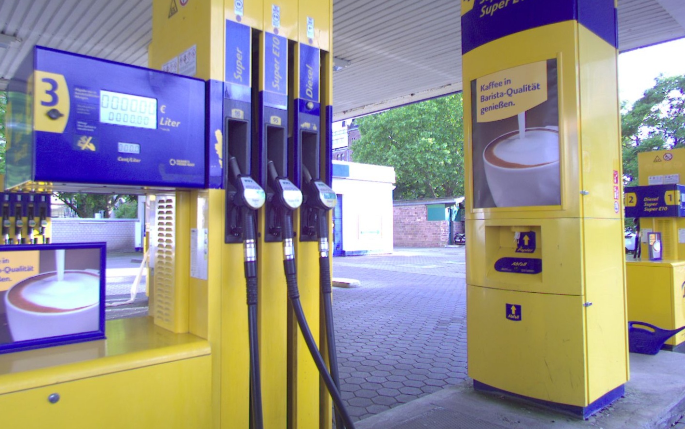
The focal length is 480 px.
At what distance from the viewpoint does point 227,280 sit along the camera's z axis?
12.3m

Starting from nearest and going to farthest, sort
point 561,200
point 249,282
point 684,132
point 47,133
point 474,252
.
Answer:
1. point 47,133
2. point 561,200
3. point 474,252
4. point 249,282
5. point 684,132

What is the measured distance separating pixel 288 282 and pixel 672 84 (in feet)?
73.0

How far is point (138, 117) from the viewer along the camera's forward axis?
4.10ft

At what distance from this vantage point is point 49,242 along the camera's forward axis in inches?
282

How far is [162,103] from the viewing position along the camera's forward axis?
1.34 meters

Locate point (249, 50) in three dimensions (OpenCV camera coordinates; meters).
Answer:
(-0.34, -0.58, 1.72)

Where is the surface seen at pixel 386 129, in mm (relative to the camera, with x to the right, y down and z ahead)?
(3624, -6900, 40790)

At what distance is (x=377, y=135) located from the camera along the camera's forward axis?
39.6 metres

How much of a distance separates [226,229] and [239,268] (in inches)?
197

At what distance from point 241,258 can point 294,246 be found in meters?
10.2

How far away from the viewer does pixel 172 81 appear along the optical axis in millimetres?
1503

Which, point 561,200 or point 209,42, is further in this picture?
point 561,200

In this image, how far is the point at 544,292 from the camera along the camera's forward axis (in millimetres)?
11621

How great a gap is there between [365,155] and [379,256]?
18213 millimetres

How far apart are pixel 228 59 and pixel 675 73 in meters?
28.1

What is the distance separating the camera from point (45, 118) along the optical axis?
125cm

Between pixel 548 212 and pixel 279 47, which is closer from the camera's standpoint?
pixel 279 47

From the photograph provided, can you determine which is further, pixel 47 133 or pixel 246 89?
pixel 246 89

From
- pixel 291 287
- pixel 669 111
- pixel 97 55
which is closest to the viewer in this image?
pixel 97 55

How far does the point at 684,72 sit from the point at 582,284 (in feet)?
54.6

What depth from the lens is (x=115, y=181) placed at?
1392mm

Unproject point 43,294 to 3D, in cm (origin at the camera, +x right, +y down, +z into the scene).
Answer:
(-485, 125, 739)
